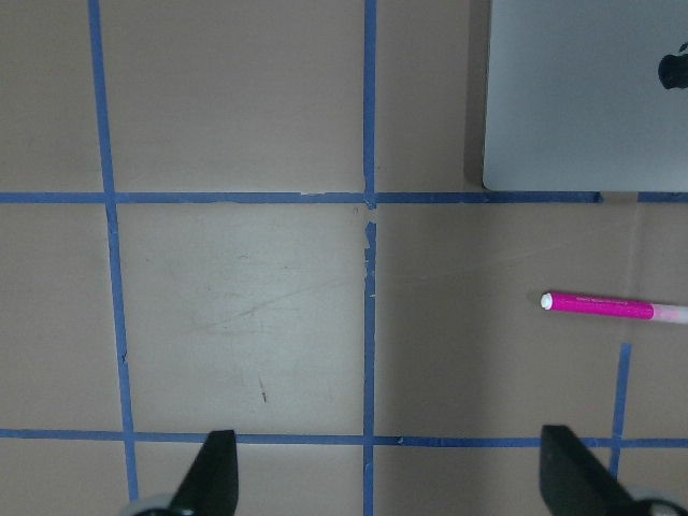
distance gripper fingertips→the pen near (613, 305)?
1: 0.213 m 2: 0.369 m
2
